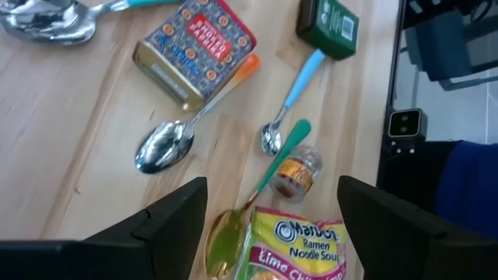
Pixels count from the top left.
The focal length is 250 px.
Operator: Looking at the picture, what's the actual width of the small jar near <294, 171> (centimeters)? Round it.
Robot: ~4 centimeters.
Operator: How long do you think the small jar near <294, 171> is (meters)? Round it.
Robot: ~0.06 meters.
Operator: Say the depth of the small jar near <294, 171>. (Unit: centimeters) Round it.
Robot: ~25 centimeters.
